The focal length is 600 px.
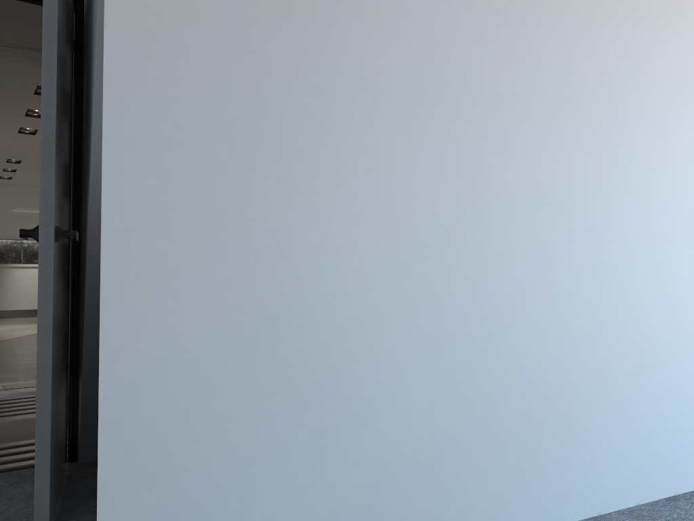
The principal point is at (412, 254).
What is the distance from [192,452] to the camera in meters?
1.45

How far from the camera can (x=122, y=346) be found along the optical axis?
138 centimetres

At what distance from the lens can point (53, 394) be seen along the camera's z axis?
6.26 feet

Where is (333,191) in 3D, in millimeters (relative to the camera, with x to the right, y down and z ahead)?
(-218, -173, 1638)

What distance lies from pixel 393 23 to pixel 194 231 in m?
0.83

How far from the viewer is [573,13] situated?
208 centimetres

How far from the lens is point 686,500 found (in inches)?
86.4

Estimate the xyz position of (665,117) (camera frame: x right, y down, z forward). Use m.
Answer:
(0.97, -0.52, 2.28)

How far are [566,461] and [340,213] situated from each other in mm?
1139

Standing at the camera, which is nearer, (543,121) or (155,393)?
(155,393)

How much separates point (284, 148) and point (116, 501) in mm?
935

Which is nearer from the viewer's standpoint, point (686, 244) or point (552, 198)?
point (552, 198)

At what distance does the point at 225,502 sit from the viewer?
1.48 metres

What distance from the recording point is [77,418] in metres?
2.65

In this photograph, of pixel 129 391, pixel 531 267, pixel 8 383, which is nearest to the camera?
pixel 129 391

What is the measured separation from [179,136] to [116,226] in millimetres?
262

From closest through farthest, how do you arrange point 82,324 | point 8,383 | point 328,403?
point 328,403
point 82,324
point 8,383

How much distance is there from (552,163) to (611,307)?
0.56m

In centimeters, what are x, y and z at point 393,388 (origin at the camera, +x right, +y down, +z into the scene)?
(-6, 38, 171)

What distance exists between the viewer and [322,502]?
1599 mm

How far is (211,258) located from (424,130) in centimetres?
72

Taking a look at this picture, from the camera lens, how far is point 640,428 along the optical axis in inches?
85.5

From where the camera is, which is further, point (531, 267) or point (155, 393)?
point (531, 267)
